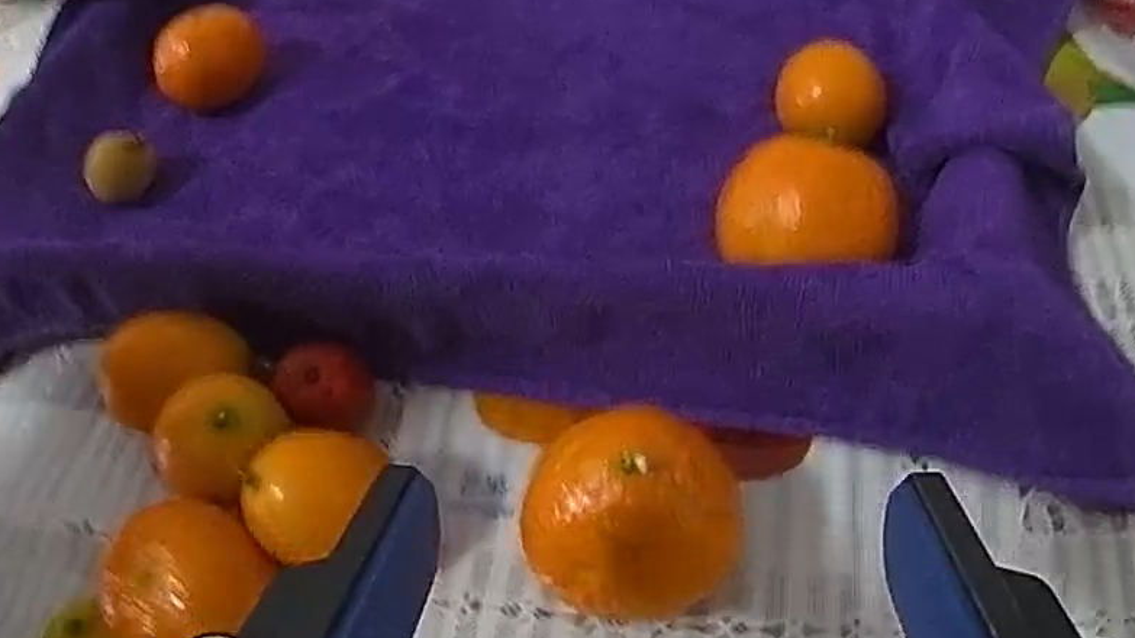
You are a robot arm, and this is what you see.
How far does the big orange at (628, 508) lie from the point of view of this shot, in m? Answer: roughly 0.152 metres
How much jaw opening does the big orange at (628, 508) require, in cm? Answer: roughly 4.2 centimetres
